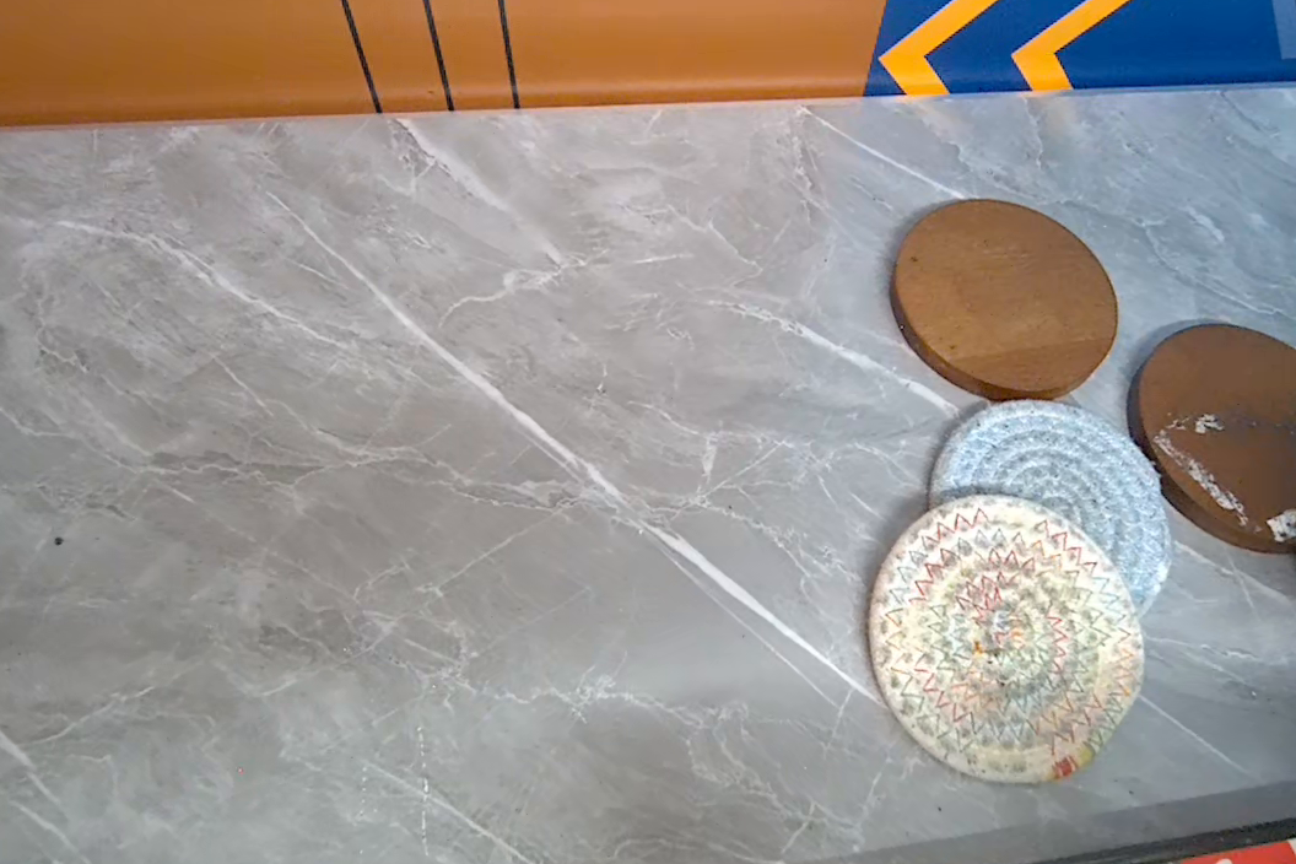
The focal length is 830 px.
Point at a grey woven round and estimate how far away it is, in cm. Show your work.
Location: (1037, 455)
Edge pixels: (952, 428), (1170, 537)
Size in pixels = √((1170 − 952)² + (537 − 428)²) = 244 px
Actual size ≈ 10.3 cm
Distance = focal length × actual size / size in pixels = 830 × 10.3 / 244 = 35.0 cm
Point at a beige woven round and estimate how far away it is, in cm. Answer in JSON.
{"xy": [1000, 633], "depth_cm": 32.1}
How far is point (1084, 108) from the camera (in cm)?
48.3
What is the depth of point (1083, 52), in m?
0.500
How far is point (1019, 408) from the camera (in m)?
0.375
